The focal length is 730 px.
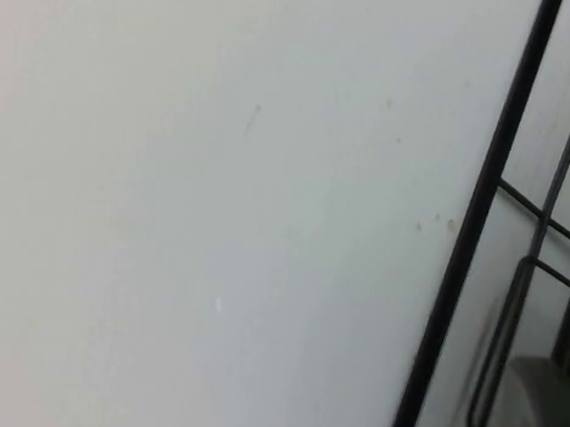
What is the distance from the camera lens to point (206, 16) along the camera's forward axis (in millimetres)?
261

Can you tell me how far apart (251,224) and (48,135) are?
3.28 inches

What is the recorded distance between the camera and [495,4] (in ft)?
1.191

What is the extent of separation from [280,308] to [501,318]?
0.153 meters

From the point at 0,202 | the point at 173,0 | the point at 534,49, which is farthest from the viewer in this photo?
the point at 534,49

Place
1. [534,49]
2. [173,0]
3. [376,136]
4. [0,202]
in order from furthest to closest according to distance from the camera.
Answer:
[534,49], [376,136], [173,0], [0,202]

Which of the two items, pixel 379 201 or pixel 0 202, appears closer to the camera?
pixel 0 202

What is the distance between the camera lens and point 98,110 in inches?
9.41

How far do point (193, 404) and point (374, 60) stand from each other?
0.159 meters

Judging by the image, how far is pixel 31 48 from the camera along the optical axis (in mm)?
225

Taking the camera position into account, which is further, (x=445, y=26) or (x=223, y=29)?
(x=445, y=26)

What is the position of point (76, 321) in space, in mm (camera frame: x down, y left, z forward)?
(35, 67, 239)

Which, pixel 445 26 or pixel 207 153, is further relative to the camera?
pixel 445 26

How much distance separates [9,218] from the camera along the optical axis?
0.733 ft

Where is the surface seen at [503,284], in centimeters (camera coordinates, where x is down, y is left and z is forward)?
(3.9, -11.9, 40.0)

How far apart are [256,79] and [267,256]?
68 millimetres

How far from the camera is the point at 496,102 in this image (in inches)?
14.61

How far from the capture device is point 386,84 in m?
0.318

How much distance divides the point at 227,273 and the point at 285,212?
35 mm

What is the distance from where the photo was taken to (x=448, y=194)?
0.353 metres

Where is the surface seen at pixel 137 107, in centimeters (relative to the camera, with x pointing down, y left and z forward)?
(-3.5, 4.9, 24.7)

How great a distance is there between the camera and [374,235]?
1.052 ft

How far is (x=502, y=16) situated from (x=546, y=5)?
1.59 inches
